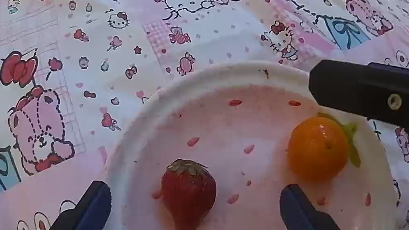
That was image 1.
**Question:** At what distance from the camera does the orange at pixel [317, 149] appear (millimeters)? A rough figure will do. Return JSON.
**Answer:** {"result_mm": 142}

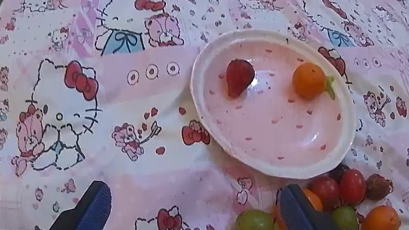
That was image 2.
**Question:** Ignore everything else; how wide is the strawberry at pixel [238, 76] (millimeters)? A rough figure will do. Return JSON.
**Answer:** {"result_mm": 32}

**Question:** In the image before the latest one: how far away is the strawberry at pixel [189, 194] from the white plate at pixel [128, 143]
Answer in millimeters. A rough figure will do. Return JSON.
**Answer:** {"result_mm": 47}

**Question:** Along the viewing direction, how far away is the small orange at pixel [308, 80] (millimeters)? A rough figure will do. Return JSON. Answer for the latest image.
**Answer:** {"result_mm": 274}

